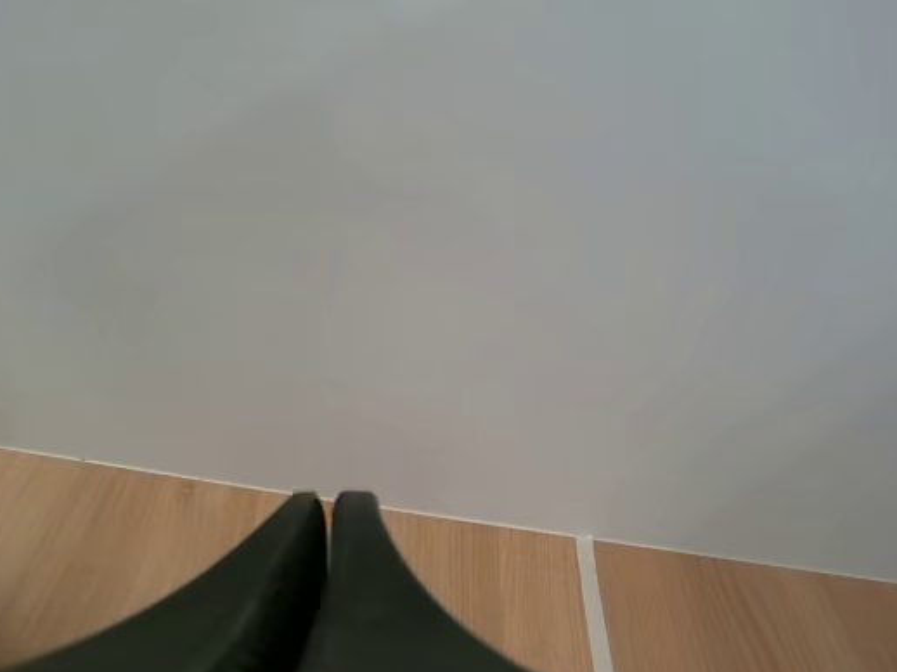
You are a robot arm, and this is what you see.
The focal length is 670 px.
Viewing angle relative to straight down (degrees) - 53 deg
